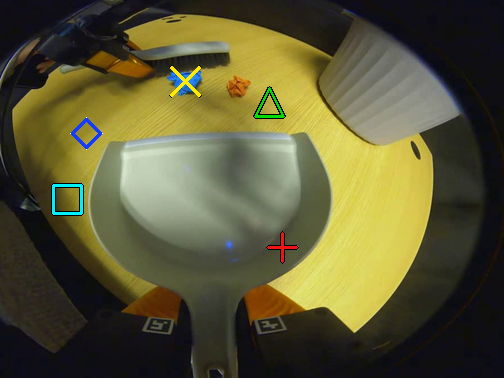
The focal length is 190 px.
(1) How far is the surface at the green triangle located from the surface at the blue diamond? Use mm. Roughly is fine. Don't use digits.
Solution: Two hundred sixty-seven millimetres
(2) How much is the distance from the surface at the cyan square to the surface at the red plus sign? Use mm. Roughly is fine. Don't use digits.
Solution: Two hundred sixty-nine millimetres
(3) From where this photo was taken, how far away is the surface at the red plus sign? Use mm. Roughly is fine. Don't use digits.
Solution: One hundred forty-three millimetres
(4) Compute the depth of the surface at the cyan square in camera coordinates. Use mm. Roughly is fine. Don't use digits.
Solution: One hundred forty-two millimetres
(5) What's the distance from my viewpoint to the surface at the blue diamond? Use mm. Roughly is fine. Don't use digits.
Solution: One hundred sixty-one millimetres
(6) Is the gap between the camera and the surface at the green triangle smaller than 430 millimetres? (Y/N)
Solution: Y
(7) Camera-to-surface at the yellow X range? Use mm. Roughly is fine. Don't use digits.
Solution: One hundred eighty-nine millimetres
